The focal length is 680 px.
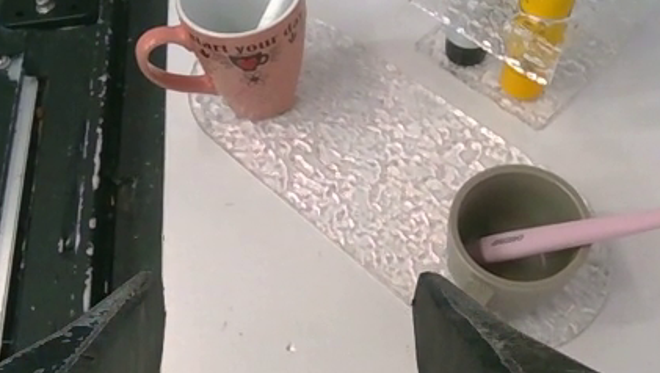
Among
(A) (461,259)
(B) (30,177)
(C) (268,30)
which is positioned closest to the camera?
(A) (461,259)

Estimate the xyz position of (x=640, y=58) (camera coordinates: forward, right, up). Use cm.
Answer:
(44.6, 19.9, 8.2)

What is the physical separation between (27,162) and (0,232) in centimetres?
5.2

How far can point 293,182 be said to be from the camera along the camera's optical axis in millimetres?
406

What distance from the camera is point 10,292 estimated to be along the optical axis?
373mm

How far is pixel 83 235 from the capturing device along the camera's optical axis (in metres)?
0.39

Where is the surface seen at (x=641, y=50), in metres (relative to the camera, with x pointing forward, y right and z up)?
(0.449, 0.201, 0.087)

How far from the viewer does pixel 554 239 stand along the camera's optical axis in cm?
31.9

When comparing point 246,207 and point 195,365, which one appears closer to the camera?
point 195,365

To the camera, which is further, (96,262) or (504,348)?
(96,262)

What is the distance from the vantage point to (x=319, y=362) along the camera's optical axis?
0.35 meters

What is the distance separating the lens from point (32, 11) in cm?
48.0

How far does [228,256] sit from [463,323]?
0.28m

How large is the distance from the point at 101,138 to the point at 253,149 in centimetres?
10.0

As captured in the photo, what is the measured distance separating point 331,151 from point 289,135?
0.096ft

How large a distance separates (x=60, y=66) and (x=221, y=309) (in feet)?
0.72

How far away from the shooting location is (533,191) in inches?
13.46

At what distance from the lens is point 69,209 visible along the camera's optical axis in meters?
0.40

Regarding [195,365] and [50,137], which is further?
[50,137]

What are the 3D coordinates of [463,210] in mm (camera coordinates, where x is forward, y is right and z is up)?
(336, 65, -12)

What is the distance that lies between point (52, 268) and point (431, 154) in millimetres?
233

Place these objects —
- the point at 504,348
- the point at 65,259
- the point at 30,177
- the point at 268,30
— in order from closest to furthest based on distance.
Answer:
1. the point at 504,348
2. the point at 268,30
3. the point at 65,259
4. the point at 30,177

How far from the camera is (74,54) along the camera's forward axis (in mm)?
466
